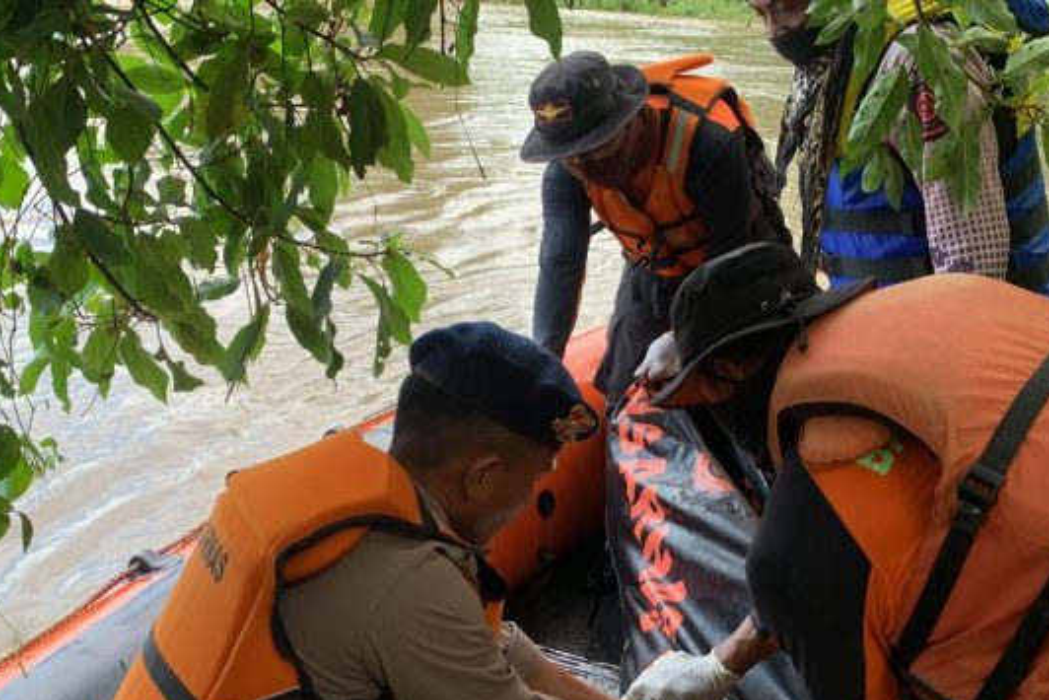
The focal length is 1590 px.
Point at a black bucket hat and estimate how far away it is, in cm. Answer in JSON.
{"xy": [744, 306], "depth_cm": 190.8}
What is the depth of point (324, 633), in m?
1.877
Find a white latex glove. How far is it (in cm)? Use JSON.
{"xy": [681, 689], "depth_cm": 241.0}
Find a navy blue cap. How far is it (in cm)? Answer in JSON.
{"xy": [505, 381], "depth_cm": 200.5}
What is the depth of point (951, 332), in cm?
181.6
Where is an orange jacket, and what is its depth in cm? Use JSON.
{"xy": [1032, 491], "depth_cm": 170.2}
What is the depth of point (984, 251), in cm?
257.8
